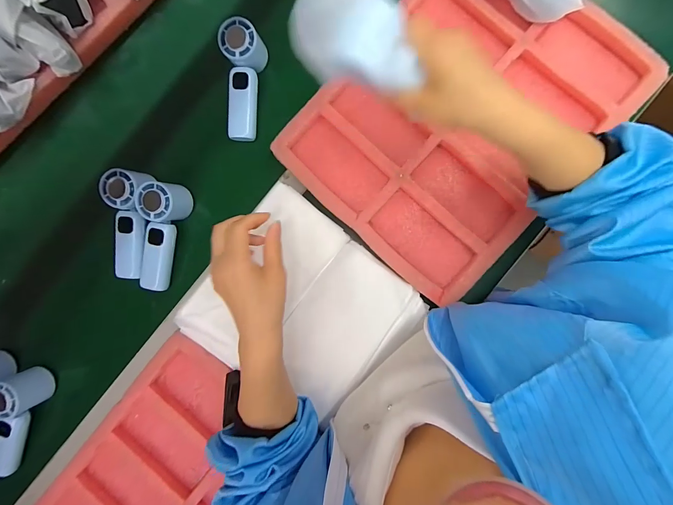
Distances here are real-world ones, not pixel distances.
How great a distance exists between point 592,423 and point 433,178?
0.334 m

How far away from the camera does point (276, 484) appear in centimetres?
32.9

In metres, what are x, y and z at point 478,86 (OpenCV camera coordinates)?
(0.119, -0.139, 0.269)

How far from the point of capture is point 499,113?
0.275 metres

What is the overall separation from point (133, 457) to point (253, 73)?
579 mm

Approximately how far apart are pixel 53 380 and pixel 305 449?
1.345ft

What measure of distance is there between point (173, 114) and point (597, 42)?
1.980ft

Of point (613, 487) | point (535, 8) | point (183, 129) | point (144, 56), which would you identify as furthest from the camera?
point (144, 56)

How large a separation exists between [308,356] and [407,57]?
353 mm

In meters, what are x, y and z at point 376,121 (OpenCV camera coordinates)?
(0.054, -0.177, 0.434)

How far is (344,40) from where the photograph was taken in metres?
0.268

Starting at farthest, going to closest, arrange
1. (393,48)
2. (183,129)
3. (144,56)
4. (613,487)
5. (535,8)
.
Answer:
(144,56)
(183,129)
(535,8)
(393,48)
(613,487)

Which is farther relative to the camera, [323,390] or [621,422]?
[323,390]

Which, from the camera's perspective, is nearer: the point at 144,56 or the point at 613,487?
the point at 613,487

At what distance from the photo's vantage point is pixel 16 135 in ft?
1.640

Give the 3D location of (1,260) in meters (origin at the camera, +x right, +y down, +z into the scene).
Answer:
(-0.651, 0.015, 0.623)

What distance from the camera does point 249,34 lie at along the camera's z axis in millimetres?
438

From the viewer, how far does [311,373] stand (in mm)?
422

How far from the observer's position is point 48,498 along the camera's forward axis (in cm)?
44.4

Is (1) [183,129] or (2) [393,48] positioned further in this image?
(1) [183,129]

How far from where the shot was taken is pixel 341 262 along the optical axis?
0.423 meters

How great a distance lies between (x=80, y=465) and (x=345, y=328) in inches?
16.51

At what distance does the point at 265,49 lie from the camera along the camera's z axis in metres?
0.480
